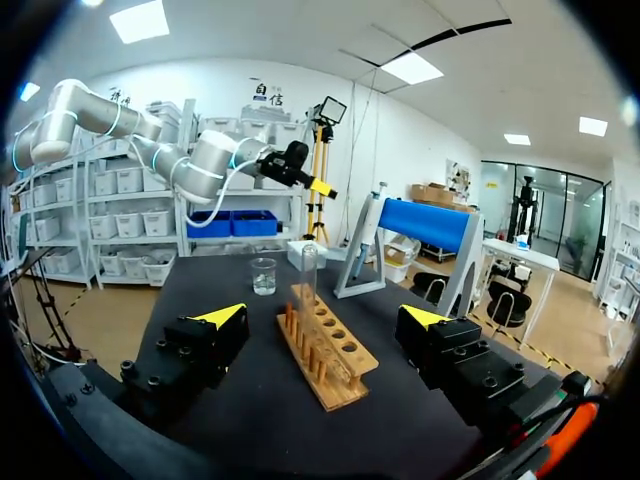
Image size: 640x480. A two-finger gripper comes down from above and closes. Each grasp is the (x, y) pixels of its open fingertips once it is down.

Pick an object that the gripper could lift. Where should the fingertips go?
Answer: [[291, 267], [319, 264]]

